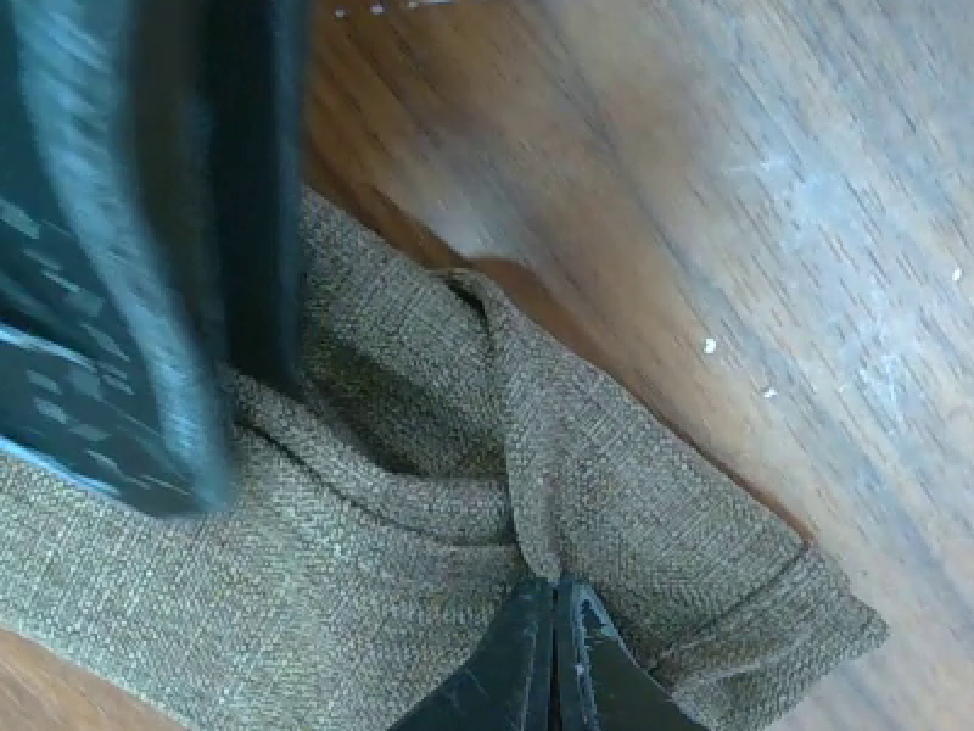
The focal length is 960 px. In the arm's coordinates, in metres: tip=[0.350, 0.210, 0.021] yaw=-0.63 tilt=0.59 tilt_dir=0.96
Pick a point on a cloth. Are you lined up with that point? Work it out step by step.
Cloth: at (456, 459)
Where the gripper would land: (557, 576)
Error right in the image ≈ -0.015 m
Error up in the image ≈ 0.021 m
Image right, in the arm's axes = (cos(yaw), sin(yaw)) = (cos(-0.63), sin(-0.63)) = (0.808, -0.589)
Image up, in the arm's axes = (-sin(yaw), cos(yaw)) = (0.589, 0.808)
Move = error right × image right + error up × image up = -0.015 × (0.808, -0.589) + 0.021 × (0.589, 0.808) = (0.000, 0.026) m
Target = tip + move = (0.350, 0.210) + (0.000, 0.026) = (0.350, 0.236) m
Distance to move = √(0.000² + 0.026²) = 0.026 m
Lined up (within 0.02 m)? 0.026 ≥ 0.02, so no
